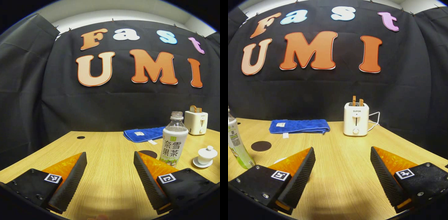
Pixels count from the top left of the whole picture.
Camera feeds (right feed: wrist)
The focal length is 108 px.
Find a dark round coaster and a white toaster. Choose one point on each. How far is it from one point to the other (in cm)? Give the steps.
Dark round coaster: pixel (260, 145), depth ≈ 34.3 cm
White toaster: pixel (355, 119), depth ≈ 52.9 cm
Difference in the image plane ≈ 44.6 cm
Depth difference = 52.9 − 34.3 = 18.6 cm
Distance = √(difference in the image plane² + depth difference²) = √(44.6² + 18.6²) = 48.3 cm
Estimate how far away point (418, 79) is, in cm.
69.6
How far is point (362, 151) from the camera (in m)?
0.37
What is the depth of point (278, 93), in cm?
66.6
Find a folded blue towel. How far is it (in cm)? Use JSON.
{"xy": [298, 126], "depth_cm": 59.6}
